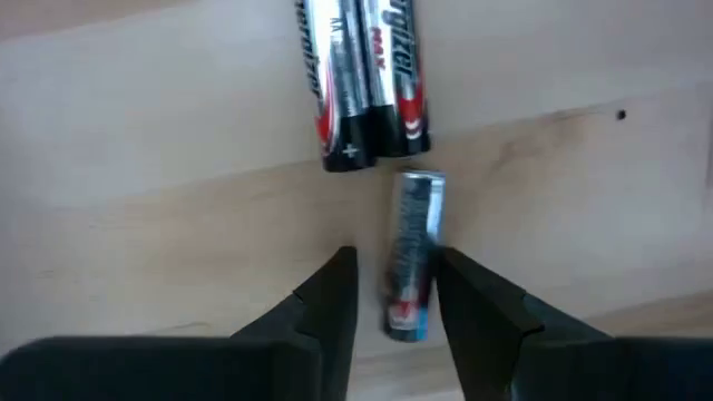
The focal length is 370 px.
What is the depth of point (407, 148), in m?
0.09
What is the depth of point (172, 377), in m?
0.04
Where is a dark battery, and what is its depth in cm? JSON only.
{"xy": [397, 95], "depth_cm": 8.3}
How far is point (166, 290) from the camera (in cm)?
10.2
